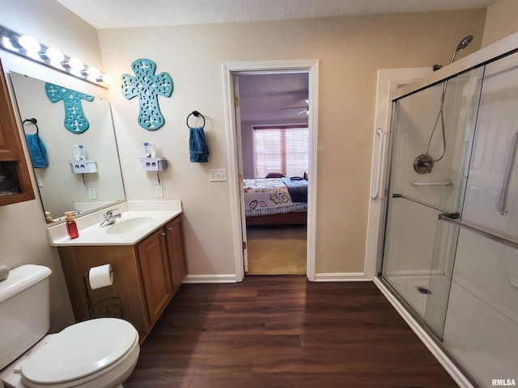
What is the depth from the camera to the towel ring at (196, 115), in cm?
186.4
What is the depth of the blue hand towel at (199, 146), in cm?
183.5
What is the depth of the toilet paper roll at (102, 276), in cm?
124.8
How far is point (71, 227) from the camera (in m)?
1.434
